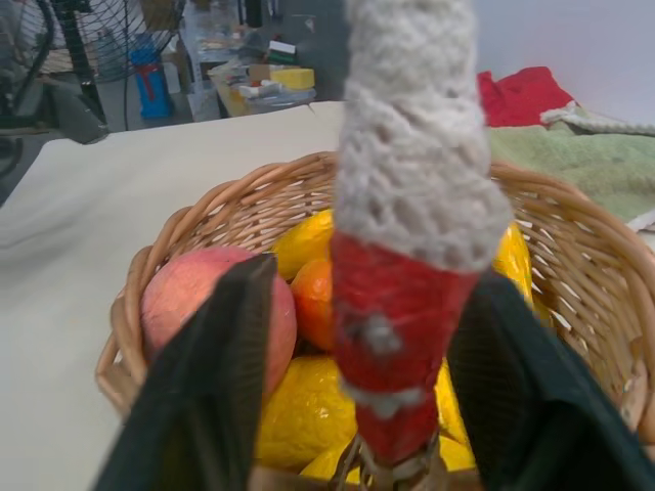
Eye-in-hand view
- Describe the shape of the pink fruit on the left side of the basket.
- It is roughly round.
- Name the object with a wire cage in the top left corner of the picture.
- A fan
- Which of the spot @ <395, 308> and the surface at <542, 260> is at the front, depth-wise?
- the spot @ <395, 308>
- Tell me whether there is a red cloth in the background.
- Yes, there is.
